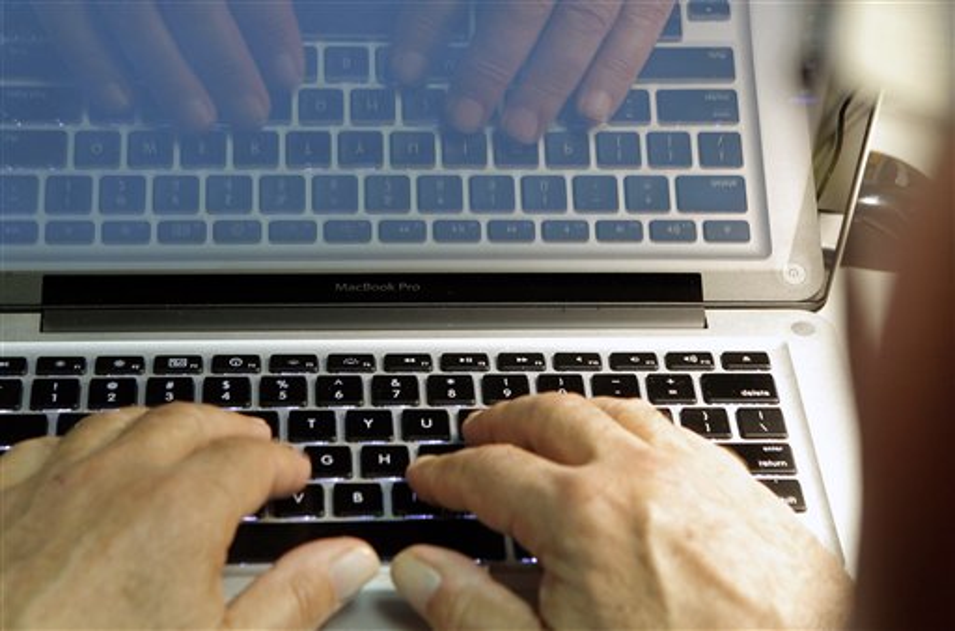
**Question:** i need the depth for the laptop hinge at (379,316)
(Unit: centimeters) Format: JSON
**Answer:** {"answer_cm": 59.1}

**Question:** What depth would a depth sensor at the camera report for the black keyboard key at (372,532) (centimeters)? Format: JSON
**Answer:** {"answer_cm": 52.8}

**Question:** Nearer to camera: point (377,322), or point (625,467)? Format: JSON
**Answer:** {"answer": "point (625,467)"}

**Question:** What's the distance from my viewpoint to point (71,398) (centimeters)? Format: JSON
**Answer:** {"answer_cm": 55.9}

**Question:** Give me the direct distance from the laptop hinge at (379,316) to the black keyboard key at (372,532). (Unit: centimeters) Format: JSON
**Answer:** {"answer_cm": 9.4}

